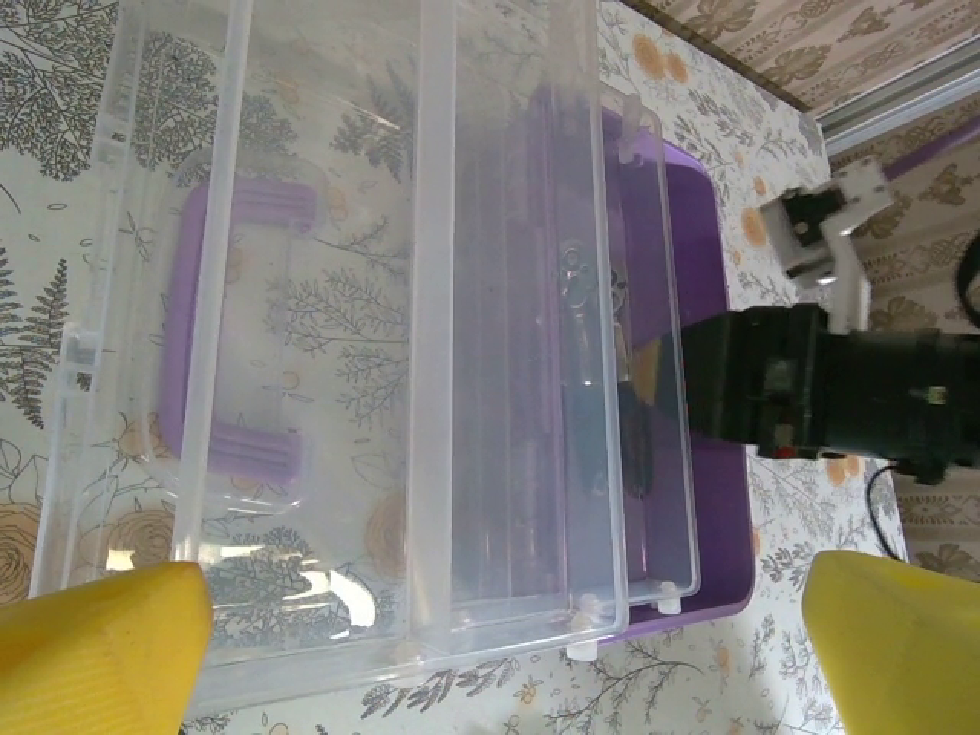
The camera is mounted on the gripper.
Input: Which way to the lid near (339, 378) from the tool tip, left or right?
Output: Left.
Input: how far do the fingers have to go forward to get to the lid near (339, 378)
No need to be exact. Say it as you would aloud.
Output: Seven inches.
